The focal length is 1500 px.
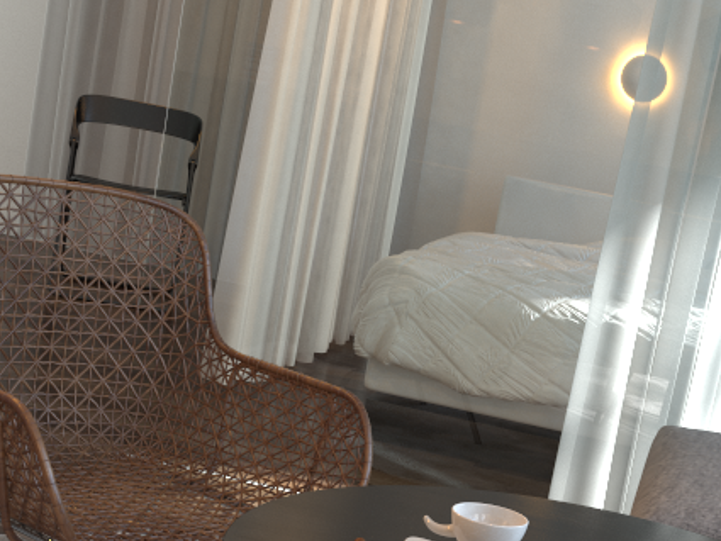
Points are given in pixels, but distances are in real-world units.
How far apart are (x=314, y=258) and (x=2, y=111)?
13.5ft

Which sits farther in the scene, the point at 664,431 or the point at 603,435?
the point at 603,435

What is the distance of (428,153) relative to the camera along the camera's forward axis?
11.7 ft

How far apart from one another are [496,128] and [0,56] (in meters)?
4.38

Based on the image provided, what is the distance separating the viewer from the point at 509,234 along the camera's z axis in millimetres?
3535

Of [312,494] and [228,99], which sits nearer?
[312,494]

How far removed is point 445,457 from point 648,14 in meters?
1.14

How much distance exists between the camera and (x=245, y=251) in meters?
3.69

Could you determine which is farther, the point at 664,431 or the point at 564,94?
the point at 564,94

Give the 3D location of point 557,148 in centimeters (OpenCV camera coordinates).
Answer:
(46, -28, 349)

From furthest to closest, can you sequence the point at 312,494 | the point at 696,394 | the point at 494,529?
the point at 696,394
the point at 312,494
the point at 494,529

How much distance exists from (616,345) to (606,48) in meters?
0.68

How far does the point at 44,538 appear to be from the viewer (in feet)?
8.01

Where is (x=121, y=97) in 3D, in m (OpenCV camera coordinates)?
(-1.04, -0.75, 6.88)

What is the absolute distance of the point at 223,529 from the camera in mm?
2663

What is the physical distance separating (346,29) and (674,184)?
846mm

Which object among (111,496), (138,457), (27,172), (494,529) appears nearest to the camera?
(494,529)

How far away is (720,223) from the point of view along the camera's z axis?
3413 mm

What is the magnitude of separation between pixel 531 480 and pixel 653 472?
31.5 inches

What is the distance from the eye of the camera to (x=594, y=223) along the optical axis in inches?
137

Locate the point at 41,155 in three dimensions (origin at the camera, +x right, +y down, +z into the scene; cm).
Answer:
(-142, -51, 703)

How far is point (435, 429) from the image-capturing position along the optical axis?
361 centimetres

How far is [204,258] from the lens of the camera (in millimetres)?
3071
